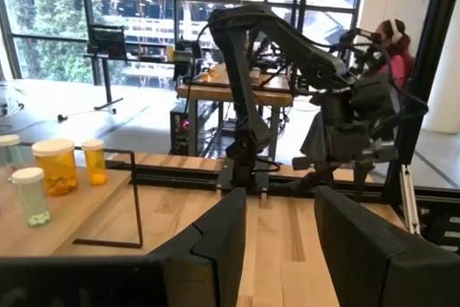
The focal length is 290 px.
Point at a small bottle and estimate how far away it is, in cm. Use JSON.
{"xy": [29, 177], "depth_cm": 29.2}
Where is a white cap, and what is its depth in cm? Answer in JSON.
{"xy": [49, 147], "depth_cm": 35.5}
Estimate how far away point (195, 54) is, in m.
3.616
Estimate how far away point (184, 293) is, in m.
0.042
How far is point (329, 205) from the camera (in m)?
0.089
